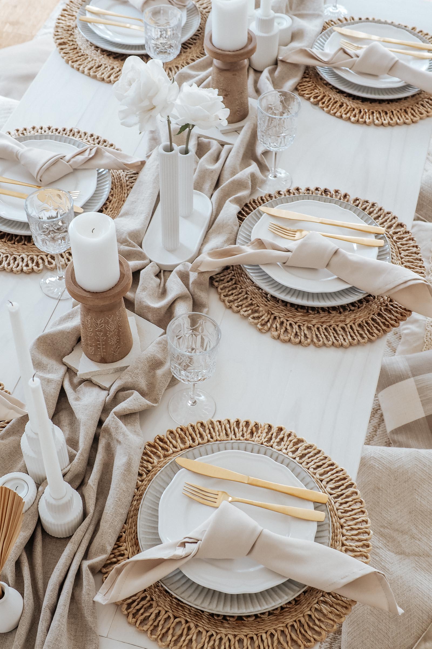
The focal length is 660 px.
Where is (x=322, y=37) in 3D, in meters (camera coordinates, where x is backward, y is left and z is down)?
(-1.62, -0.26, -0.70)

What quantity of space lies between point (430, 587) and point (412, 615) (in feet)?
0.20

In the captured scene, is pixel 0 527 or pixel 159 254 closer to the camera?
pixel 0 527

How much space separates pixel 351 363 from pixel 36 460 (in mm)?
505

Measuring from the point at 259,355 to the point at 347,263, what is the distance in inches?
8.6

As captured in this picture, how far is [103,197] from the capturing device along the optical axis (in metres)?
1.26

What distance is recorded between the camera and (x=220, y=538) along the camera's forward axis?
0.78 metres

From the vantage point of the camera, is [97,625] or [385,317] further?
[385,317]

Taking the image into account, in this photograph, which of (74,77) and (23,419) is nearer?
(23,419)

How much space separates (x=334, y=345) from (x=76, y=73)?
3.09 feet

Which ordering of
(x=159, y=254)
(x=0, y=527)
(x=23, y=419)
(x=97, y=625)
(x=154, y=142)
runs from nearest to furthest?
(x=0, y=527) → (x=97, y=625) → (x=23, y=419) → (x=159, y=254) → (x=154, y=142)

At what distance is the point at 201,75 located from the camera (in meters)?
1.48

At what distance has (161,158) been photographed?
41.2 inches

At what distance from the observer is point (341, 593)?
0.78 meters

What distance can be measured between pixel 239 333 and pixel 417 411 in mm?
529

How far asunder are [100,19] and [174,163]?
0.74 meters

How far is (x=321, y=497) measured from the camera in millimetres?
859

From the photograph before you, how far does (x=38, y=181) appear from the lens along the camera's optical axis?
126 cm

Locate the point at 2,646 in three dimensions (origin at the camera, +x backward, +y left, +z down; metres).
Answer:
(-0.75, 0.24, 0.36)

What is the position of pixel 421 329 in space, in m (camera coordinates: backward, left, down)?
(-1.64, -0.51, 0.01)

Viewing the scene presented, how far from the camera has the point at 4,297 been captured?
113cm

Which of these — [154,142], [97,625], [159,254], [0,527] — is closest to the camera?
[0,527]

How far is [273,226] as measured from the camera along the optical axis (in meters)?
1.21
